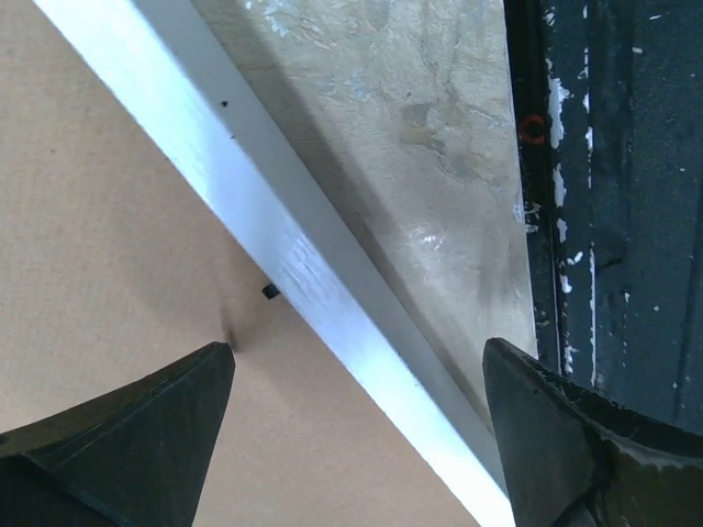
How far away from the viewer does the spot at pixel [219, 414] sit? Roughly 13.4 centimetres
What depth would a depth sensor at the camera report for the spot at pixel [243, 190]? Roughly 12.1 centimetres
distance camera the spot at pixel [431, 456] Roughly 16.9 centimetres
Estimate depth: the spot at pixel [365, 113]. Roughly 12.9 centimetres
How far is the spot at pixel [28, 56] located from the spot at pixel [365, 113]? Roughly 9.1 centimetres
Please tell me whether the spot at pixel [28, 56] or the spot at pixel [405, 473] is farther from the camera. The spot at pixel [405, 473]
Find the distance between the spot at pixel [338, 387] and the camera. Roughly 19.3 centimetres
